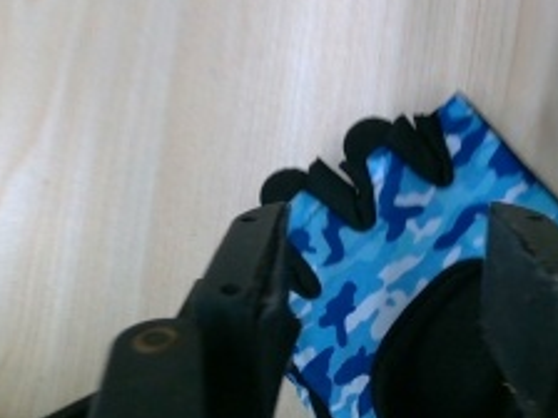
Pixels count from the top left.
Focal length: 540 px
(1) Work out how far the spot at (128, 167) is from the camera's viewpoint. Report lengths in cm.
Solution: It's roughly 20.7 cm from the lens.
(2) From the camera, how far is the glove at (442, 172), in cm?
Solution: About 15.0 cm.
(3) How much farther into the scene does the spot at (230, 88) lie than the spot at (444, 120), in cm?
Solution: The spot at (230, 88) sits 4.2 cm further back.
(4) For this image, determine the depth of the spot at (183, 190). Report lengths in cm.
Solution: It's roughly 19.9 cm from the lens.
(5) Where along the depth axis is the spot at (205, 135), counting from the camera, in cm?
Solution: It's 19.7 cm away.
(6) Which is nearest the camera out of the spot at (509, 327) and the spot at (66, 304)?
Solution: The spot at (509, 327) is closer.
